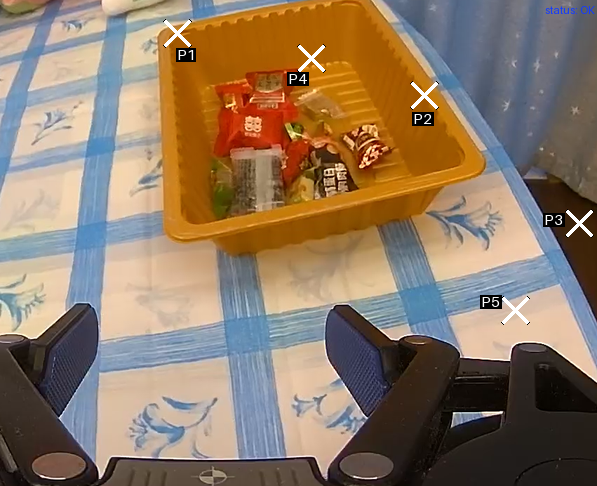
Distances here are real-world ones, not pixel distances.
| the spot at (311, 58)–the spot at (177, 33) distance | 13.9cm |
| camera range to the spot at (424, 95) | 39.3cm |
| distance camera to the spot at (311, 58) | 51.9cm |
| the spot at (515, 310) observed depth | 34.4cm |
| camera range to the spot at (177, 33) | 47.6cm |
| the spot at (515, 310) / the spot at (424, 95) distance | 17.5cm |
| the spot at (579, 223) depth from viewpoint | 132.5cm |
